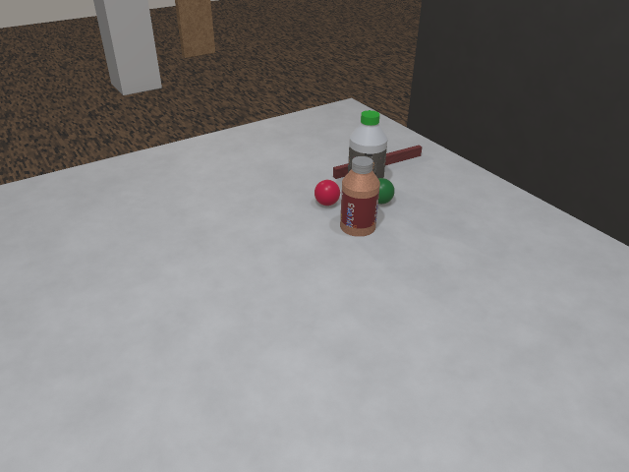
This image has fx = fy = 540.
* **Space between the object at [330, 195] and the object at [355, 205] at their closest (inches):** 1.2
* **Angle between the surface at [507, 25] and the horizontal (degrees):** 90
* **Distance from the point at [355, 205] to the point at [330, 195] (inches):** 3.3
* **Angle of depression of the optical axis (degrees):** 36
